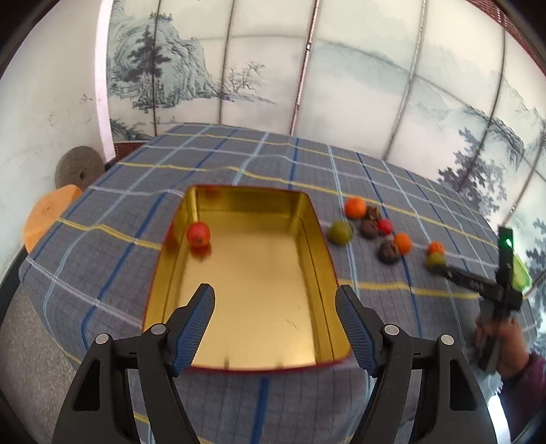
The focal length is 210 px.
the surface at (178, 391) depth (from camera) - 13.6 cm
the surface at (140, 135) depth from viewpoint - 118.6 cm
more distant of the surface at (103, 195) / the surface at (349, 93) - the surface at (349, 93)
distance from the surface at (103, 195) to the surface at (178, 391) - 37.3 cm
